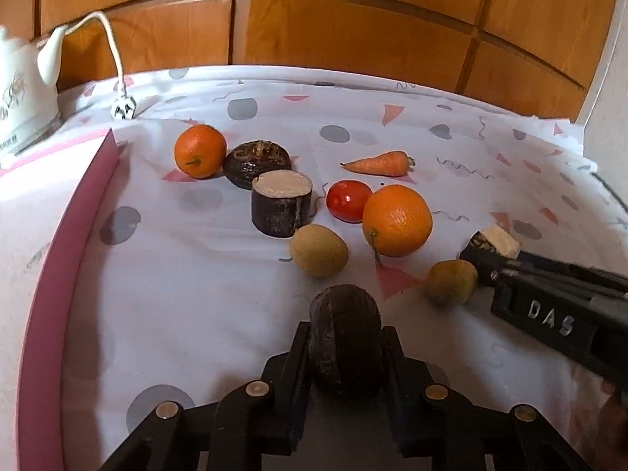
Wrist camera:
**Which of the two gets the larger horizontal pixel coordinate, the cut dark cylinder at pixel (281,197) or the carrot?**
The carrot.

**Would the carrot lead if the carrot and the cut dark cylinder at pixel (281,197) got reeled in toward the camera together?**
No.

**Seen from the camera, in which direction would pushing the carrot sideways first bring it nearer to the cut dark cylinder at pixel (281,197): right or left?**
Left.

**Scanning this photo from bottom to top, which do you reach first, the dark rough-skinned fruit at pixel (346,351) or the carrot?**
The dark rough-skinned fruit.

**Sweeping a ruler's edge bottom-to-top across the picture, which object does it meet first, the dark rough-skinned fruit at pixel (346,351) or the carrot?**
The dark rough-skinned fruit.

